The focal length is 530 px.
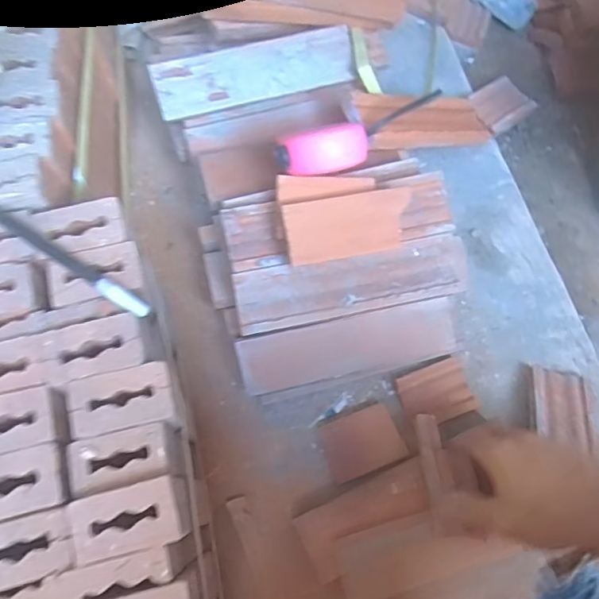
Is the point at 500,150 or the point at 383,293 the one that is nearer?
the point at 383,293

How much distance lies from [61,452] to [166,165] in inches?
17.61

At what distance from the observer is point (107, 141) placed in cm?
57.8

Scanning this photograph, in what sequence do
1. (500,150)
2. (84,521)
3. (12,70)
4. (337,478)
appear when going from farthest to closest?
1. (500,150)
2. (337,478)
3. (12,70)
4. (84,521)

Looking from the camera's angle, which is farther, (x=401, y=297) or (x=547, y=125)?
(x=547, y=125)

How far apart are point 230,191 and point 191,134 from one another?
0.09 meters

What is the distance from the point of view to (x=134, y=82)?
71.7 centimetres

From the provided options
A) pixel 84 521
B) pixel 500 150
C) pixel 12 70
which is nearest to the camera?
pixel 84 521

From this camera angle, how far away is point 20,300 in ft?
1.23

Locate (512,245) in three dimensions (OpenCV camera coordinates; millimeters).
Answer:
(258, -65, 649)

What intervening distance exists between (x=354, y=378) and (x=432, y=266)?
0.480 feet

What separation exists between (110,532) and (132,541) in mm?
14

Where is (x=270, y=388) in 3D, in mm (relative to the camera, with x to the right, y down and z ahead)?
(-30, 92, 555)

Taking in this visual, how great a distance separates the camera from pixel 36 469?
328 mm

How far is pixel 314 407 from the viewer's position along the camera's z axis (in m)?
0.57

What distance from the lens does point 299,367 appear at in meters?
0.57

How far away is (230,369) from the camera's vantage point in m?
0.59

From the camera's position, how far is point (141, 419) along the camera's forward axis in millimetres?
343

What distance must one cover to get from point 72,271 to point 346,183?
0.27 metres

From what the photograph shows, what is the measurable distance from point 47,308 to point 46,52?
0.23 metres

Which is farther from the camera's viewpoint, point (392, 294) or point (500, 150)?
point (500, 150)

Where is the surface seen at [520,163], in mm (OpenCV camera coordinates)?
(287, -177, 693)

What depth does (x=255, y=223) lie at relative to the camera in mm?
534
